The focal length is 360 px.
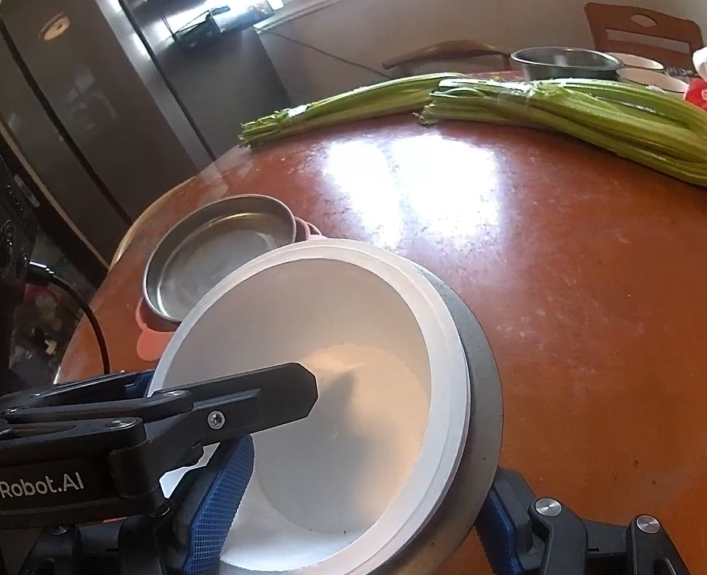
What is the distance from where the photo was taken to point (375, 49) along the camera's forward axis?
1154mm

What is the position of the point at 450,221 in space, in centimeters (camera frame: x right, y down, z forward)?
(7.8, -5.5, 28.5)

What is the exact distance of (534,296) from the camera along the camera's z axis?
207 millimetres

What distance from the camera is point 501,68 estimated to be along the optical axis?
1040mm

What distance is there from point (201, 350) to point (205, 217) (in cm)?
23.5

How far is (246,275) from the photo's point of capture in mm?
128

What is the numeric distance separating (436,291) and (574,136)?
0.363 metres

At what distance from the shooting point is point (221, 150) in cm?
102.1

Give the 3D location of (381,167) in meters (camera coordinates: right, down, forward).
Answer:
(0.031, -0.135, 0.394)

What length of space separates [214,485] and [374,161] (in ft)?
1.281

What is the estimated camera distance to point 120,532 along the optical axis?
0.054 meters

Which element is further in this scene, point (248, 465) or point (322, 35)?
point (322, 35)

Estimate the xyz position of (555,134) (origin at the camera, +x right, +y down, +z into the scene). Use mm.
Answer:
(224, -181, 341)

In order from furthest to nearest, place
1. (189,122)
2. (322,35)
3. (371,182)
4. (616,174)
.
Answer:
(322,35) > (189,122) > (371,182) > (616,174)

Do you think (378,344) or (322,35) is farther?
(322,35)

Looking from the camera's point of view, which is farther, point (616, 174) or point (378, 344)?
point (616, 174)

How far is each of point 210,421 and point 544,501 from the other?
0.286 ft

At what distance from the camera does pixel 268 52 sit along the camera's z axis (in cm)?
122.1

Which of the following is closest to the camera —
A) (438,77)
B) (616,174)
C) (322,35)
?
(616,174)

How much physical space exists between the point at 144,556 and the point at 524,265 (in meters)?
0.248

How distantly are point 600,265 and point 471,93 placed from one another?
29.3cm

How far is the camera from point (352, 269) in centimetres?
11.5

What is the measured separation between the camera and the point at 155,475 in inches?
2.36
